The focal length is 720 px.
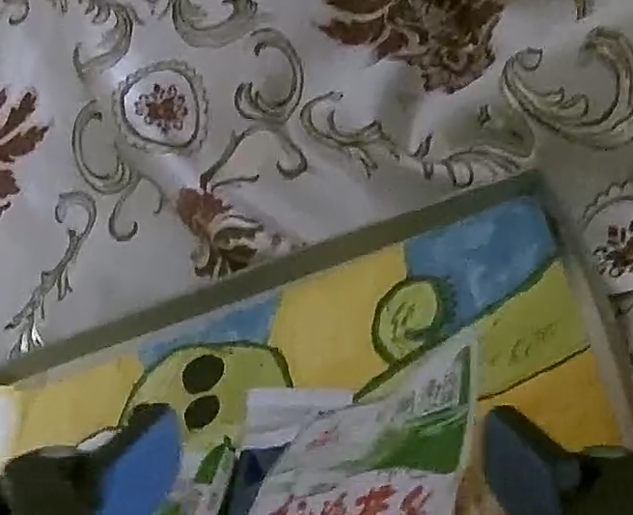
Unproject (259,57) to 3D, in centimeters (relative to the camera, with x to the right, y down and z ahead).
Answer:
(-3.7, -12.9, 45.1)

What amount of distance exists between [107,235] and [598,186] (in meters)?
0.295

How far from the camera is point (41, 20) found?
1.748 ft

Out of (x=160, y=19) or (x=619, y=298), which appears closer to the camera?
(x=619, y=298)

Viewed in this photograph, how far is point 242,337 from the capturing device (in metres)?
0.356

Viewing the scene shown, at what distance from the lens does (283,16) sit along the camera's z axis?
0.467 metres

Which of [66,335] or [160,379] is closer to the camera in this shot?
[160,379]

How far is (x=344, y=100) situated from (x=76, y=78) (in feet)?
0.687

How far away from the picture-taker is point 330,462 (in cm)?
23.7

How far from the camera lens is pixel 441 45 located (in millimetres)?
445

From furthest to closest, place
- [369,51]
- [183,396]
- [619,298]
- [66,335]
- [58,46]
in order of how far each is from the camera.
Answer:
[58,46]
[369,51]
[66,335]
[183,396]
[619,298]

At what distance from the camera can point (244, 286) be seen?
0.365 meters

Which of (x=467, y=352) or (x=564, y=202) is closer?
(x=467, y=352)

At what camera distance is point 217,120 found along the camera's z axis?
432mm

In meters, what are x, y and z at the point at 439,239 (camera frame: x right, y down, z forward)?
(0.057, -0.008, 0.328)

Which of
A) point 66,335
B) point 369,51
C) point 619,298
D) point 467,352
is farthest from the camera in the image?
point 369,51

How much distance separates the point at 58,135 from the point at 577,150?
0.352 m

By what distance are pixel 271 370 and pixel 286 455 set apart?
0.235 feet

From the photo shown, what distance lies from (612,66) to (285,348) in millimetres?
197

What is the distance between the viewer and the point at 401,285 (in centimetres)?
32.6

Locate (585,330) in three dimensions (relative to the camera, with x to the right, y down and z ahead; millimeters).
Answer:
(103, 28, 262)

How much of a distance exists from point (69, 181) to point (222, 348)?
0.193m

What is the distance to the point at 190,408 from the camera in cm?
34.4
